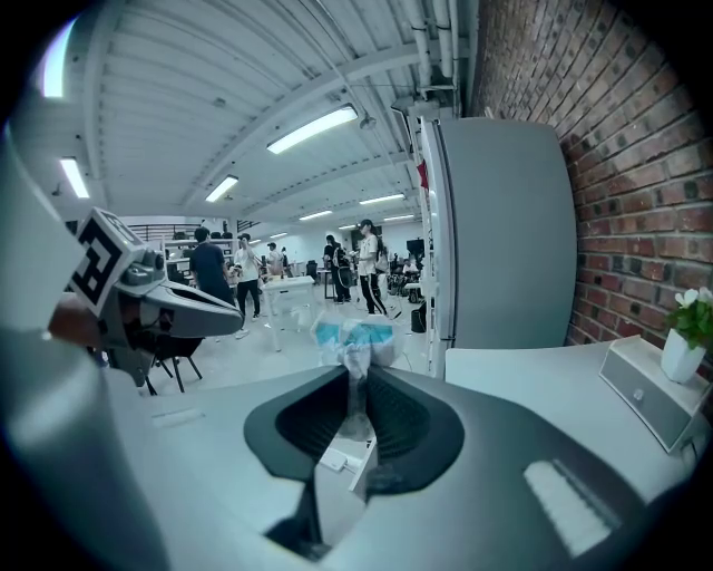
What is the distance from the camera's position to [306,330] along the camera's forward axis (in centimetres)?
234.2

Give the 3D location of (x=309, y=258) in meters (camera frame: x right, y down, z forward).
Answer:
(-1.360, -0.664, 4.399)

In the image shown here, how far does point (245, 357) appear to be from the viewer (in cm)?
163.2

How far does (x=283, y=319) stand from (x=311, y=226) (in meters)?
2.58

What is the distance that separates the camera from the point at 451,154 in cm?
44.5

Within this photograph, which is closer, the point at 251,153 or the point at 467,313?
the point at 467,313

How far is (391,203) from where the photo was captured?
13.534ft

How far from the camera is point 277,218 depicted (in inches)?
168.74

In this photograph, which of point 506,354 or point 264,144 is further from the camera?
point 264,144

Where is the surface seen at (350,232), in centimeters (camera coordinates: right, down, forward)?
(-23.5, -128.5, 418.7)

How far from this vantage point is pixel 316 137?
6.581ft

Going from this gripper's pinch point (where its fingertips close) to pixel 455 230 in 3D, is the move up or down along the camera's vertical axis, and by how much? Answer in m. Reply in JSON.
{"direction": "up", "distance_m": 0.226}

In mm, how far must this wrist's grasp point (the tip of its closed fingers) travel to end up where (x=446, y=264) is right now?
524

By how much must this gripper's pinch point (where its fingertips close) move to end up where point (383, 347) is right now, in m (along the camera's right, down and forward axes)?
(0.023, -0.009, 0.002)

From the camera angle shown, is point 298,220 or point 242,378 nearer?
point 242,378

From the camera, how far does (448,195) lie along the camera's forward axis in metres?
0.48

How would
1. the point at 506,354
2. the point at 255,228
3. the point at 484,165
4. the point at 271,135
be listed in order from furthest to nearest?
the point at 255,228, the point at 271,135, the point at 484,165, the point at 506,354

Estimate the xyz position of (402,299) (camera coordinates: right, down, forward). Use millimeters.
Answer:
(957, 370, 3651)

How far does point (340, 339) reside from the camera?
109mm

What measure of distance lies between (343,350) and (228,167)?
11.972 feet

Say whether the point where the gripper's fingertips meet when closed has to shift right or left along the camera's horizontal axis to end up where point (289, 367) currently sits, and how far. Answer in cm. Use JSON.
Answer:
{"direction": "left", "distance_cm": 68.5}

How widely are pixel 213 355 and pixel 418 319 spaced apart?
2633 millimetres

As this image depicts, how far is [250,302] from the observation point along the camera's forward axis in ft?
9.88

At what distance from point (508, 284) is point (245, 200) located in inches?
202.89

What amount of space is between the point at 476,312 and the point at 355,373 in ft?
1.91

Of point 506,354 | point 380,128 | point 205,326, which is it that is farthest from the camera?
point 380,128

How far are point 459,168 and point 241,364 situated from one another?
90.87 inches
